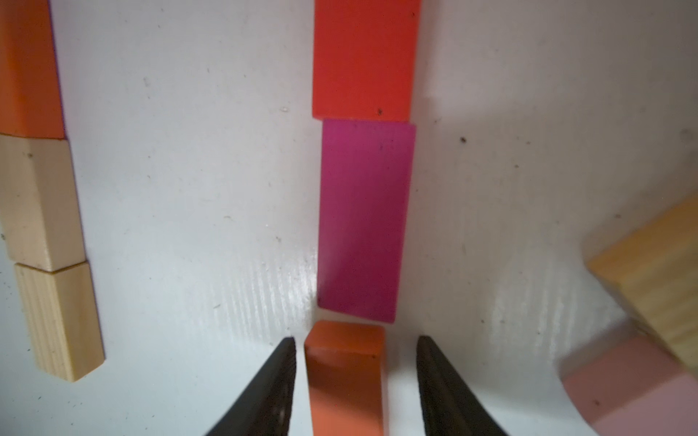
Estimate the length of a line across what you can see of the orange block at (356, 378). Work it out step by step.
Actual size ~ 3.0 cm
Edges: (307, 378), (385, 378)
Apparent size = 385 - 307 = 78 px
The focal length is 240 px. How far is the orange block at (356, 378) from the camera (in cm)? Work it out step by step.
Depth = focal length * actual size / apparent size = 240 * 3.0 / 78 = 9.2 cm
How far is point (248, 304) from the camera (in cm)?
11.3
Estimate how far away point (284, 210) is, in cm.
10.0
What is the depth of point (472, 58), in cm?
7.7
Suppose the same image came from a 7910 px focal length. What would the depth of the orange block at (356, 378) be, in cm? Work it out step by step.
Depth = focal length * actual size / apparent size = 7910 * 3.0 / 78 = 304.2 cm
